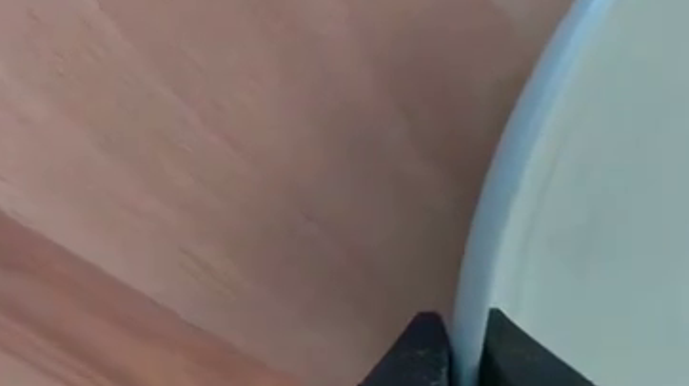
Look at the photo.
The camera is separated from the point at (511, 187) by 89 mm.
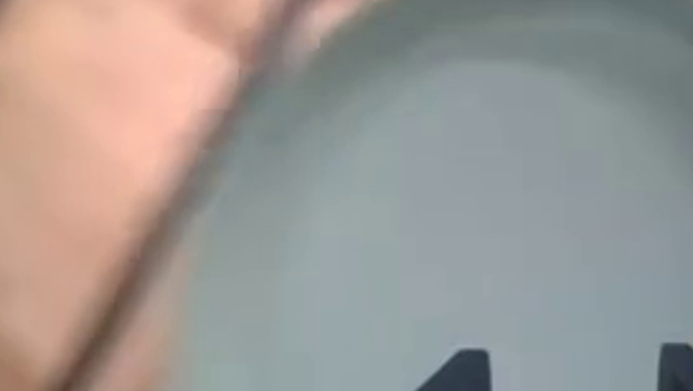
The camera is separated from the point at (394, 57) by 236 mm.
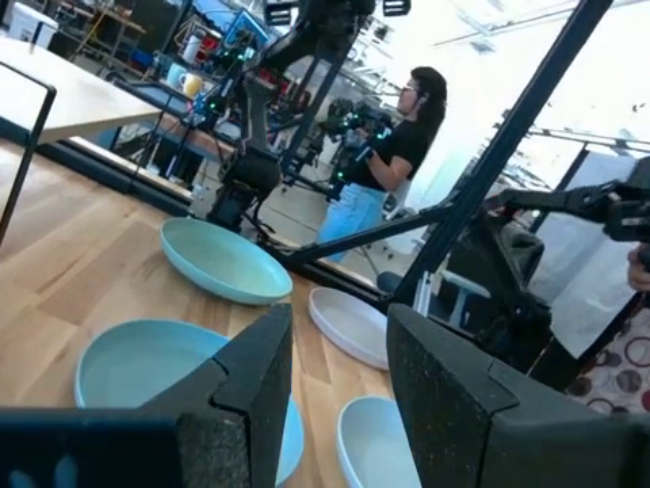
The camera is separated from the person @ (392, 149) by 2204 mm.
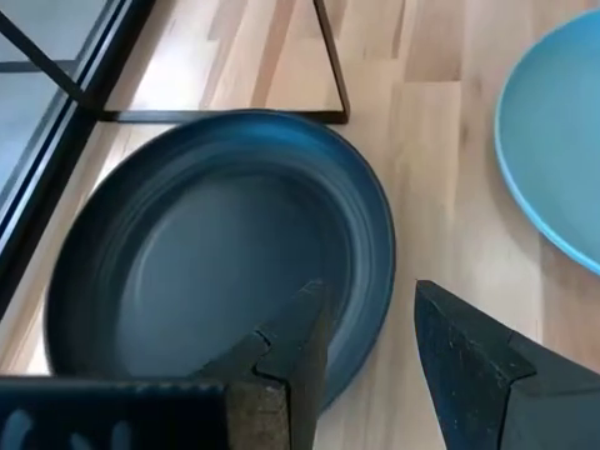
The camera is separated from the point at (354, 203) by 222 mm.
